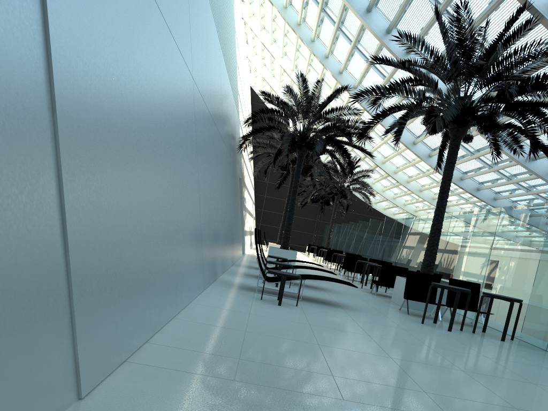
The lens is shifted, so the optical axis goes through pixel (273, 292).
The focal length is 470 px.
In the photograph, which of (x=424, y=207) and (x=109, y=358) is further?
(x=424, y=207)

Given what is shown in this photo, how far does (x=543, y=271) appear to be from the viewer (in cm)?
788

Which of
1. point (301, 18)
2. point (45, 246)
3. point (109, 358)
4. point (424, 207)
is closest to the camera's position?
point (45, 246)

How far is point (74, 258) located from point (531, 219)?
923cm

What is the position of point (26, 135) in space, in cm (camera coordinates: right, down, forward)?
(-113, -72, 213)

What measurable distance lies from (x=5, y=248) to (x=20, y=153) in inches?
18.2

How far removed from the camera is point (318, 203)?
124 ft

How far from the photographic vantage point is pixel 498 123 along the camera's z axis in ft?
34.6

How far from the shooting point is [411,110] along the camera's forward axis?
9.99 meters

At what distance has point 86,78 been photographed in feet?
9.29

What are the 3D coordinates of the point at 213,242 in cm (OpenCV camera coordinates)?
(-118, -96, 903)

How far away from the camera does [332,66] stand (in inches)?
854

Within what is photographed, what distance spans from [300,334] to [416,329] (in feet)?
9.75

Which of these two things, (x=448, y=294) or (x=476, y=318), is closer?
(x=476, y=318)

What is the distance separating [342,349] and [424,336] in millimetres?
2469

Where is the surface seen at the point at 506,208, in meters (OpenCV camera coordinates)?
(5.14, -1.84, 10.32)

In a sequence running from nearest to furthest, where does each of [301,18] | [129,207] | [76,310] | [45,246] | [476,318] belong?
[45,246] < [76,310] < [129,207] < [476,318] < [301,18]

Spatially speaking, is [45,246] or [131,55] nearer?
[45,246]

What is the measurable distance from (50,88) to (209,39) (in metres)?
8.38

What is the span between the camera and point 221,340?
4.52 m

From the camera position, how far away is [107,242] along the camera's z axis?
3.09m

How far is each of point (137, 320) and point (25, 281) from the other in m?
1.66

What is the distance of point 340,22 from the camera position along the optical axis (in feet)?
59.3
